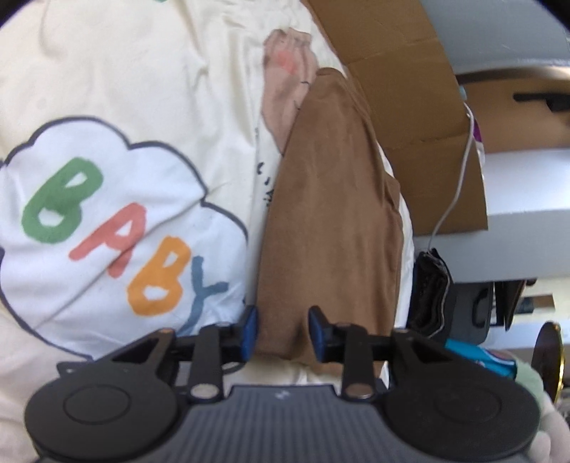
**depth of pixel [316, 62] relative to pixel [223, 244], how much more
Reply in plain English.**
About 129 millimetres further away.

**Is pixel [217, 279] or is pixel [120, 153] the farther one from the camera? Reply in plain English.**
The farther one is pixel [217, 279].

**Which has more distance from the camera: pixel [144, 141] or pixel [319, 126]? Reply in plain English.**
Pixel [319, 126] lies farther out.

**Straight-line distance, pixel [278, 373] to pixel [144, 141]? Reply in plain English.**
Looks like 186 millimetres.

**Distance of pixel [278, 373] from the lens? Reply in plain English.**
Somewhere near 188 millimetres.

